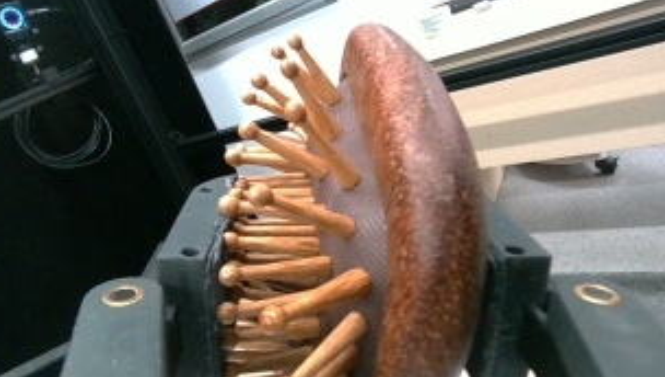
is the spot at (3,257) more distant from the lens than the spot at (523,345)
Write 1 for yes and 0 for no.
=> 1
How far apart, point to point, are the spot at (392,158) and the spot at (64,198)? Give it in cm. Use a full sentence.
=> The direct distance between the spot at (392,158) and the spot at (64,198) works out to 146.8 centimeters.
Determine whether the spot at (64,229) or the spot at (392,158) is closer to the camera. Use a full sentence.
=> Out of the spot at (64,229) and the spot at (392,158), closest to the camera is the spot at (392,158).
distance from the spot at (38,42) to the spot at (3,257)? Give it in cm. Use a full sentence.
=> Between the spot at (38,42) and the spot at (3,257), the distance is 58.6 centimeters.
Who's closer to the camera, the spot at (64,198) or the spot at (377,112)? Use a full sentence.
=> Between the spot at (64,198) and the spot at (377,112), the lens is nearest to the spot at (377,112).
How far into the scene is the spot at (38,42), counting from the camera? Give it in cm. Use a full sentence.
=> Along the camera's viewing axis, the spot at (38,42) is 122.5 centimeters out.
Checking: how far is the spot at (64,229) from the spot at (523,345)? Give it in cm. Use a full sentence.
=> The segment joining the spot at (64,229) and the spot at (523,345) has a length of 146.7 centimeters.
